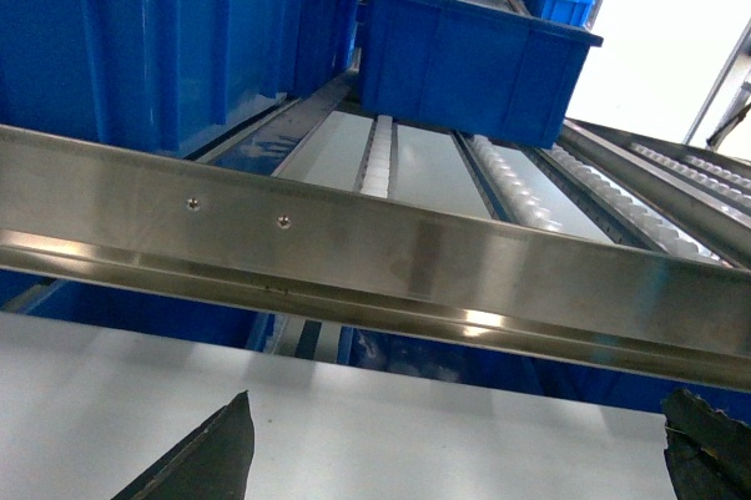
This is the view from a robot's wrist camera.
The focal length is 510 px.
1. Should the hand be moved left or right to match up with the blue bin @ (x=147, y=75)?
Left!
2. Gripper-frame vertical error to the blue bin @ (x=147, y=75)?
The gripper should go 3.8 cm up.
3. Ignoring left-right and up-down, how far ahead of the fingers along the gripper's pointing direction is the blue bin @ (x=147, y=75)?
About 25.2 cm, forward only.
